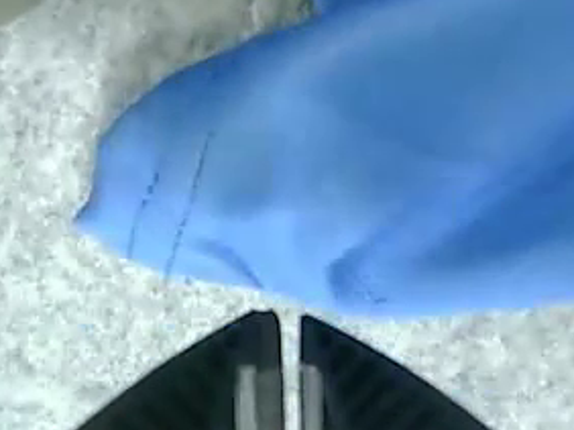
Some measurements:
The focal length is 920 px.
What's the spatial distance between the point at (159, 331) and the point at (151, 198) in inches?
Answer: 1.3 inches
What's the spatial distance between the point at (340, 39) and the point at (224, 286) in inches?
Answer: 2.1 inches
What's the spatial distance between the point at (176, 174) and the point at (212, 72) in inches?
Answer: 0.7 inches
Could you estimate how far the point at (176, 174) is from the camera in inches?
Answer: 6.0 inches
